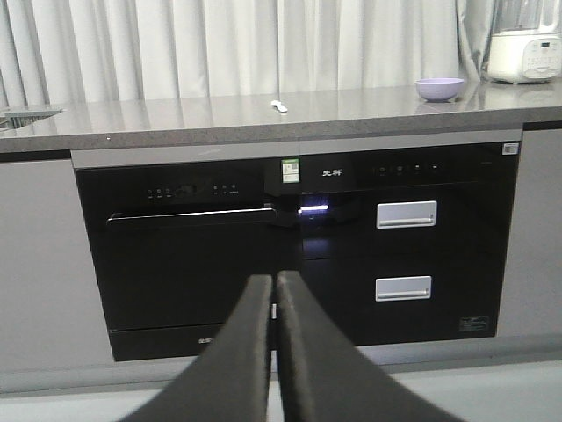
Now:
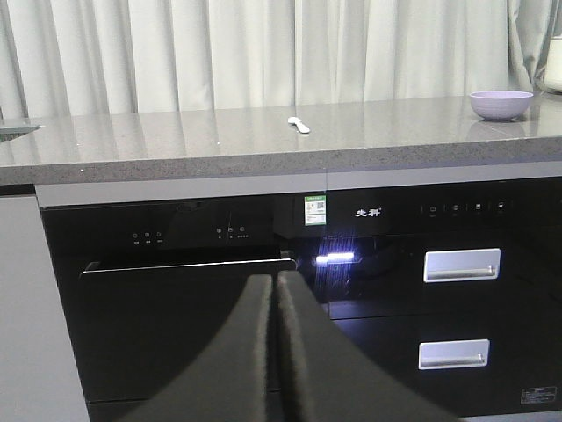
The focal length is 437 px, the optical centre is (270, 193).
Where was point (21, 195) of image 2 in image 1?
[60, 159]
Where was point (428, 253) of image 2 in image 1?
[379, 205]
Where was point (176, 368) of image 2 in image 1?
[181, 301]
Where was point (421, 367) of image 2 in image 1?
[377, 299]
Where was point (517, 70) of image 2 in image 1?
[466, 63]
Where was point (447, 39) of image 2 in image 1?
[406, 36]
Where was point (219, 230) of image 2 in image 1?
[215, 187]
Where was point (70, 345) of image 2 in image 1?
[96, 282]
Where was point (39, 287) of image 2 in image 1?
[73, 233]
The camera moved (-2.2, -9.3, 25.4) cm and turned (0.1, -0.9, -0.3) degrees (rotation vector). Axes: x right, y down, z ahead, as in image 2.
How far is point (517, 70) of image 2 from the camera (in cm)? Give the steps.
Match in image 1: (466, 63)
Lens distortion: small
Corrected for the turn = (466, 63) rotated by (-0.1, 0.9, 0.3) degrees = (475, 64)
Disparity in x = 475 − 517 = -42 px
Pixels from centre = 475 − 270 = 205 px
Depth = (focal length × move right − pixels from centre × move ahead) ÷ disparity = (437 × (-2.2) − 205 × 25.4) ÷ (-42) = (-961.4 − 5207) ÷ (-42) = -6168.4 ÷ (-42) = 146.9 cm
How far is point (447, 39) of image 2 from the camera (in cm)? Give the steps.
Match in image 1: (406, 36)
Lens distortion: small
Corrected for the turn = (406, 36) rotated by (-0.1, 0.9, 0.3) degrees = (414, 37)
Disparity in x = 414 − 447 = -33 px
Pixels from centre = 414 − 270 = 144 px
Depth = (focal length × move right − pixels from centre × move ahead) ÷ disparity = (437 × (-2.2) − 144 × 25.4) ÷ (-33) = (-961.4 − 3657.6) ÷ (-33) = -4619 ÷ (-33) = 140.0 cm
